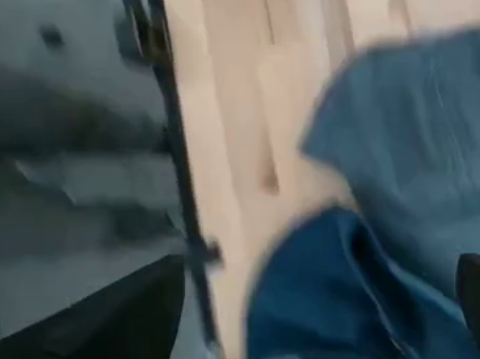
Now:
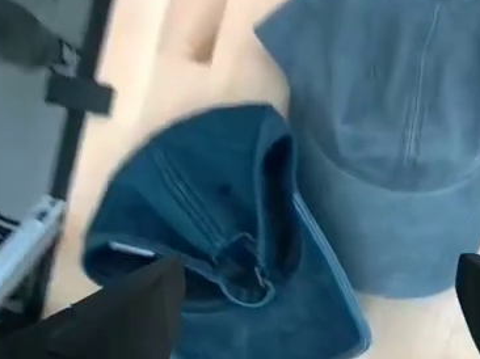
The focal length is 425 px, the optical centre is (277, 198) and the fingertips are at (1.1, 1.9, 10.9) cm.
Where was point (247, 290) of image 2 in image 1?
out of view
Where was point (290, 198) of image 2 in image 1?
[387, 268]
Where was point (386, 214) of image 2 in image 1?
[478, 239]
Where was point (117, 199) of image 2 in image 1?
[257, 329]
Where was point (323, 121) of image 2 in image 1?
[384, 194]
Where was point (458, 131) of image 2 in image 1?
out of view
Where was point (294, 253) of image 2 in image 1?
[417, 313]
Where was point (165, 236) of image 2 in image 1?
[307, 343]
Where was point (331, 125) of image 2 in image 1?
[391, 195]
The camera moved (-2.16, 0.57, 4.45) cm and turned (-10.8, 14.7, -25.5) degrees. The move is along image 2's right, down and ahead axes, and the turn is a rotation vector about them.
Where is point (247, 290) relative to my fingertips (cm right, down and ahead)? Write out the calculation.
Same point in image 1: out of view, so can't triangulate
Depth by eye ≈ 28.6 cm
Right of the camera = (x - centre x) × depth / focal length = (247 - 277) × 28.6 / 425 = -2.0 cm
Down from the camera = (y - centre y) × depth / focal length = (290 - 198) × 28.6 / 425 = 6.2 cm
From the fingertips = (right, down, depth) - fingertips = (-2.0, 6.2, 28.6) - (1.1, 1.9, 10.9) = (-3.1, 4.3, 17.7) cm
Would closing now pinch that exact spot? no
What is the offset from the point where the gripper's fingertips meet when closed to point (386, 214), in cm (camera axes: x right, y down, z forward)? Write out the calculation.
Same point in image 1: (478, 239)
Lens distortion: small
With the camera's turn undone = (478, 239) rotated by (10.8, -14.7, 25.5) degrees = (341, 213)
Disparity in x = 341 - 386 = -45 px
Pixels from centre = 341 - 277 = 64 px
Depth = (focal length × move right - pixels from centre × move ahead) / disparity = (425 × (-2.16) - 64 × 4.45) / (-45) = (-918 - 284.8) / (-45) = -1202.8 / (-45) = 26.7 cm
Right of the camera = (x - centre x) × depth / focal length = (386 - 277) × 26.7 / 425 = 6.8 cm
Down from the camera = (y - centre y) × depth / focal length = (214 - 198) × 26.7 / 425 = 1.0 cm
From the fingertips = (right, down, depth) - fingertips = (6.8, 1.0, 26.7) - (1.1, 1.9, 10.9) = (5.7, -0.9, 15.8) cm
Would closing now pinch that exact spot? no
